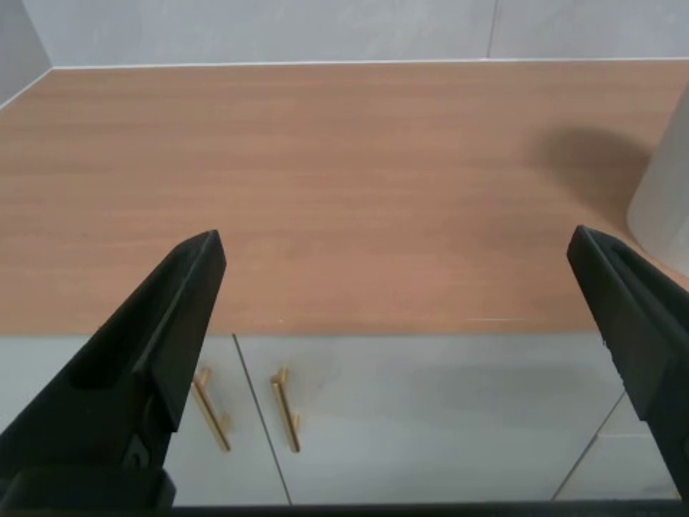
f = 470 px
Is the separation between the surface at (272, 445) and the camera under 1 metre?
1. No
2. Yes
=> 2.
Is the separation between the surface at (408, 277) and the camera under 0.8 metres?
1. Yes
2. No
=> 1.
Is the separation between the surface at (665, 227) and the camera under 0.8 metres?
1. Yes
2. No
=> 1.
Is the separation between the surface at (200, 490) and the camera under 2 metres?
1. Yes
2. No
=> 1.
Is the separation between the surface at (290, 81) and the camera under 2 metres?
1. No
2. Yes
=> 2.
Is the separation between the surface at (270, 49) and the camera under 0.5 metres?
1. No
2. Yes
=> 1.
